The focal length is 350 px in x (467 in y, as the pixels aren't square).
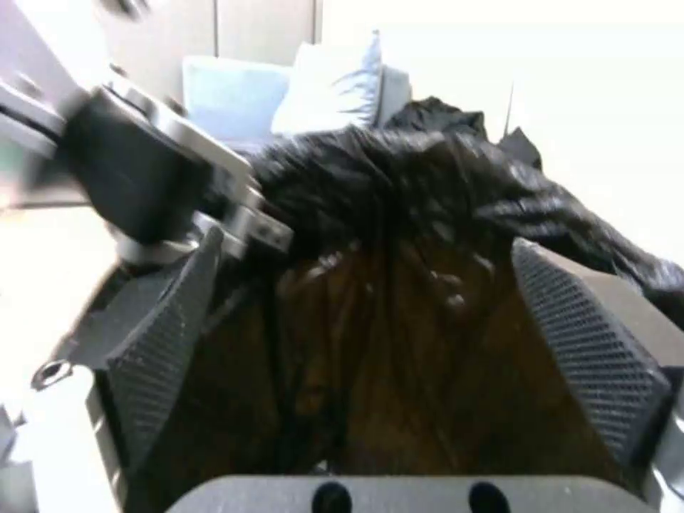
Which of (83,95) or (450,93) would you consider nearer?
(83,95)

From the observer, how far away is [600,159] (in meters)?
0.834

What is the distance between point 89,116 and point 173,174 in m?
0.027

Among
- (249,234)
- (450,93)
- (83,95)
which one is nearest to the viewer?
(83,95)

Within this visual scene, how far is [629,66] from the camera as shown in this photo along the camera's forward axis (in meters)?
0.771

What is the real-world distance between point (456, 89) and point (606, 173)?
530 mm

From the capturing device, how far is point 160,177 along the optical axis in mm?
117

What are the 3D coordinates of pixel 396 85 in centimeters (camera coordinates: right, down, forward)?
(19.6, -47.1, 127.9)

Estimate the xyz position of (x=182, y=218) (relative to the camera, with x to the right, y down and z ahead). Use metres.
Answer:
(-0.060, -0.011, 0.130)

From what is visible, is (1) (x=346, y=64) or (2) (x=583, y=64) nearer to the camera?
(2) (x=583, y=64)

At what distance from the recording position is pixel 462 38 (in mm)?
1164

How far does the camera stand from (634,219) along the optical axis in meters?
0.782

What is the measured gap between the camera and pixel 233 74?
5.258ft

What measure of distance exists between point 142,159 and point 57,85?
0.027 m

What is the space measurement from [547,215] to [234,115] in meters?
1.676

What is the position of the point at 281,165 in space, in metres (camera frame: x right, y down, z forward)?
(-0.029, -0.032, 0.164)

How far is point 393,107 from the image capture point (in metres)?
1.292

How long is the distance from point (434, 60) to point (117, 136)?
133.8cm

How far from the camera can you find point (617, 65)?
0.790 metres

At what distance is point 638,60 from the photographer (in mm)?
757

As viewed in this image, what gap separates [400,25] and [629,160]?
0.947 m

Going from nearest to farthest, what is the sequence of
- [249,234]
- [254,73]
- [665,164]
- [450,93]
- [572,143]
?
1. [249,234]
2. [665,164]
3. [572,143]
4. [450,93]
5. [254,73]

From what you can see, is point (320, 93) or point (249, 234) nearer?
point (249, 234)
